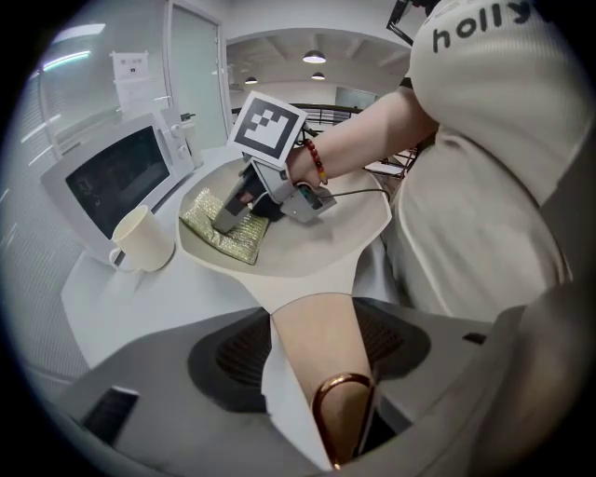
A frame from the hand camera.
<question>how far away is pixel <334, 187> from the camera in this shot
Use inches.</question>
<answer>Its depth is about 11 inches.</answer>
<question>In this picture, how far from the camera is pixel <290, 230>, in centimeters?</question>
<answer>About 25 centimeters from the camera.</answer>
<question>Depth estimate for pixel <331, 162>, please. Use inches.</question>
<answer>7 inches.</answer>
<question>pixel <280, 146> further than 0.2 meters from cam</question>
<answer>no</answer>
